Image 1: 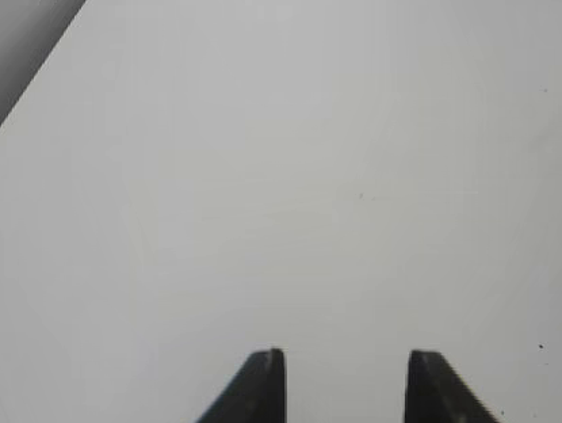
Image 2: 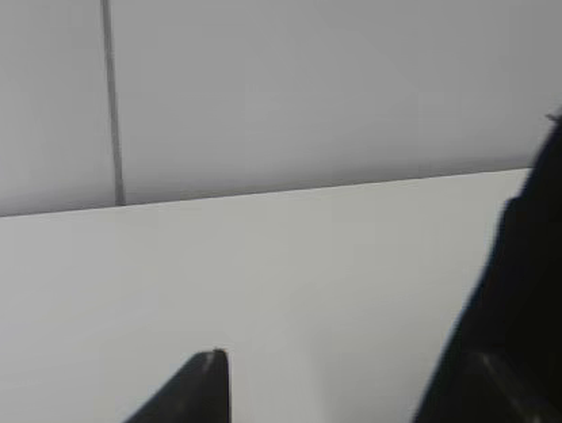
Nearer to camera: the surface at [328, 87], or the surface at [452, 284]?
The surface at [452, 284].

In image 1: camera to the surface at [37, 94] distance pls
52.6 cm.

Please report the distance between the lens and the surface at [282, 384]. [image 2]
30.5 cm.

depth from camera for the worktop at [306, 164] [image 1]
47.7 cm.

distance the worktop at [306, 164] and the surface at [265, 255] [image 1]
9.0 cm.

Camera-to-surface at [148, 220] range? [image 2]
42.3 cm.

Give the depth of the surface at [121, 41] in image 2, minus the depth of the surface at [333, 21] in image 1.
-19.2 cm.

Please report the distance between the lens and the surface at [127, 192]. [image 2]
46.5 cm.

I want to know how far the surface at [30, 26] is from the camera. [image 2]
40.6 cm.

